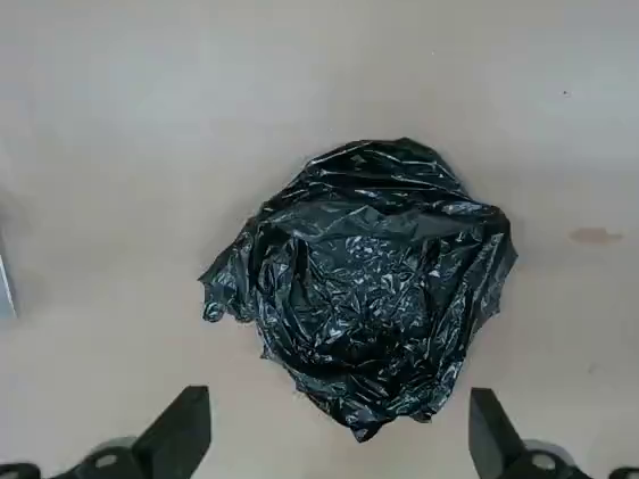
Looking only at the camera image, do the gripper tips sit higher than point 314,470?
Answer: Yes
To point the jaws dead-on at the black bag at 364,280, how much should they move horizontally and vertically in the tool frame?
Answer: Left 0.1cm; down 4.4cm
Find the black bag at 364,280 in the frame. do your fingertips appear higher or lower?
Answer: Lower
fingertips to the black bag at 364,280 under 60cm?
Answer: Yes
